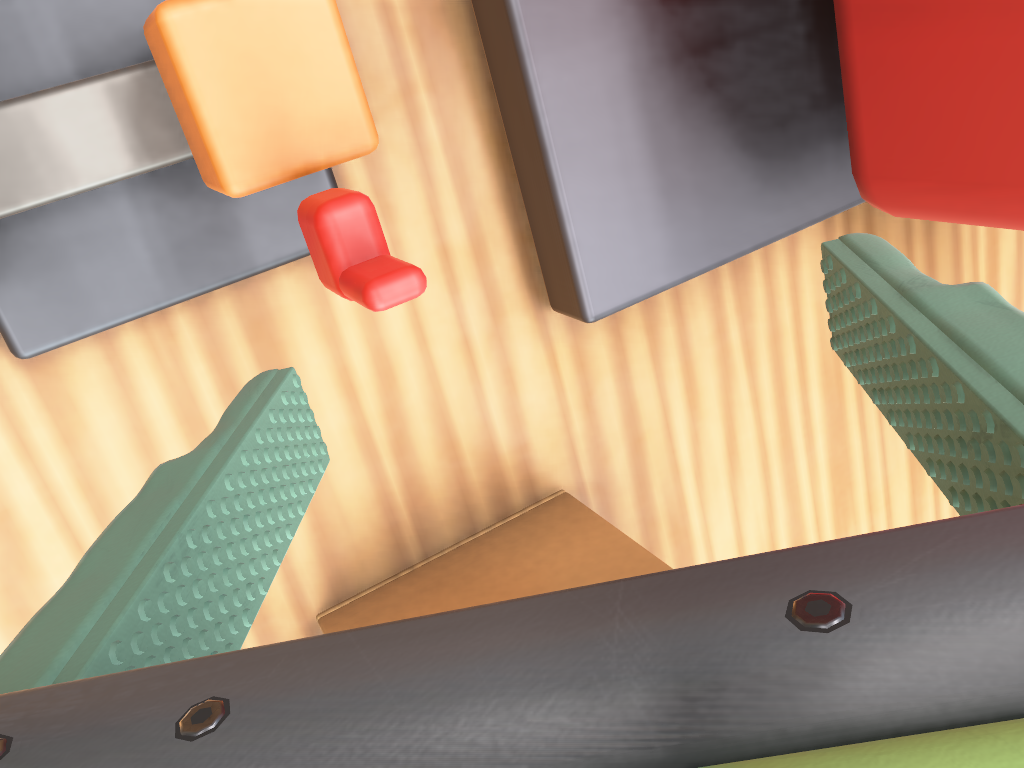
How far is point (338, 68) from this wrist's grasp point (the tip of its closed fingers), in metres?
0.101

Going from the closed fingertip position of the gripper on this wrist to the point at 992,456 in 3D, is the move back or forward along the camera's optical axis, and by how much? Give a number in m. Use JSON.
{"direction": "back", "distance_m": 0.079}

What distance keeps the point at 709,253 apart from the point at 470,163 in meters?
0.097

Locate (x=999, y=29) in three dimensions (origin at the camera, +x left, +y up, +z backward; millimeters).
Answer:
(-130, 95, -235)

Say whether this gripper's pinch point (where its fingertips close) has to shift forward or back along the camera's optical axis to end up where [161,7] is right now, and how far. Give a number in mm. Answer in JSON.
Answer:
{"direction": "forward", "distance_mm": 20}

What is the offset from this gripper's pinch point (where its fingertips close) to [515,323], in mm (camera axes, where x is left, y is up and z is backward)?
(9, 18, -154)

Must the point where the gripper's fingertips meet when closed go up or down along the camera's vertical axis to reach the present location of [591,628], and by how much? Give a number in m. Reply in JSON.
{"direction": "down", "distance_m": 0.025}

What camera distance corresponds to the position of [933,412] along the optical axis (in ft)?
0.408

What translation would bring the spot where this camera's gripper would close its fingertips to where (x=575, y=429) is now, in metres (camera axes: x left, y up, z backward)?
(-0.016, -0.024, -0.179)

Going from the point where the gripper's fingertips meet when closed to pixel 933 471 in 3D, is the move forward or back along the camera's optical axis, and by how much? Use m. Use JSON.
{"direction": "back", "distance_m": 0.054}

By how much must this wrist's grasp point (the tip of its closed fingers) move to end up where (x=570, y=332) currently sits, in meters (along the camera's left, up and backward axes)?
(-0.014, 0.015, -0.166)

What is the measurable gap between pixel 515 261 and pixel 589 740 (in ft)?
0.924

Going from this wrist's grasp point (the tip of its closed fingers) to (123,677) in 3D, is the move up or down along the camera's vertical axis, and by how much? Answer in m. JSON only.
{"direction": "down", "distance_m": 0.033}

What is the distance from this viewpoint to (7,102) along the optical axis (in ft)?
0.760

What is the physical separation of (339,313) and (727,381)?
0.181 metres

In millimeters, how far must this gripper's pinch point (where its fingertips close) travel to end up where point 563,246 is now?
132

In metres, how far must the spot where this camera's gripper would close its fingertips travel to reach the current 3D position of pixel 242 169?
0.098

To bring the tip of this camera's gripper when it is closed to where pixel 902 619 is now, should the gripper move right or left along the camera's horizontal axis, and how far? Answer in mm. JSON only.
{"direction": "right", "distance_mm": 18}

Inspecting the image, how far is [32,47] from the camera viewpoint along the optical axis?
240 millimetres

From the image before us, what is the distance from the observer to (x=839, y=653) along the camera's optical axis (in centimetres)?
6.2
